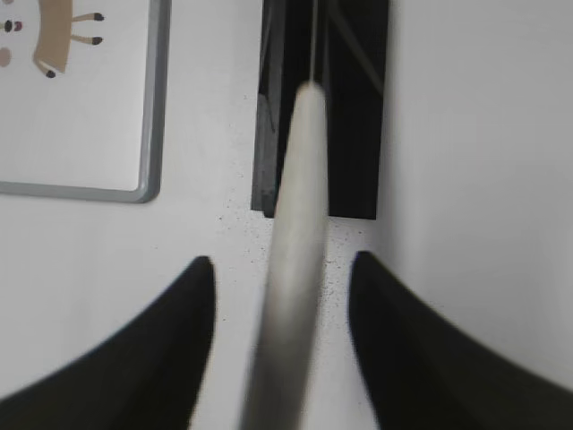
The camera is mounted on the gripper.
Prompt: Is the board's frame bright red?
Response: No, it's grey.

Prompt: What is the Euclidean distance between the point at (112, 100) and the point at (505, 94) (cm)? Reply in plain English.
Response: About 24.2 centimetres apart.

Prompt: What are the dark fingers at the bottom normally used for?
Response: Gripping and holding objects.

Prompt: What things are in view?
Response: A grey-framed white board with a brown cartoon figure, a black box-like object, a blurry grey handle-like object and two dark gripper fingers, against a pale surface.

